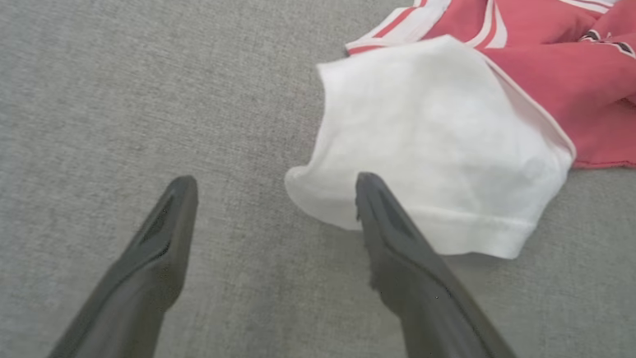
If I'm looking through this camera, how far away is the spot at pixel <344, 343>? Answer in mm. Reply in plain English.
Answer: Looking through the camera, the spot at pixel <344, 343> is about 144 mm away.
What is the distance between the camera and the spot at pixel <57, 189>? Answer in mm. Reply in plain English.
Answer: The spot at pixel <57, 189> is at a depth of 121 mm.
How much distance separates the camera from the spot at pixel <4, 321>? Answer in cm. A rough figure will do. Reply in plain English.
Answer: The distance from the camera to the spot at pixel <4, 321> is 10 cm.
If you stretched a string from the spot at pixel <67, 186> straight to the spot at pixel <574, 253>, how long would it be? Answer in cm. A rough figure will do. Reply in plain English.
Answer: The actual distance between the spot at pixel <67, 186> and the spot at pixel <574, 253> is close to 22 cm.
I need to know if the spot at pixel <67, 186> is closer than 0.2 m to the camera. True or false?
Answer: True
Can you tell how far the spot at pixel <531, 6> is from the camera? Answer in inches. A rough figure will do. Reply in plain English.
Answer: The spot at pixel <531, 6> sits 11 in from the camera.
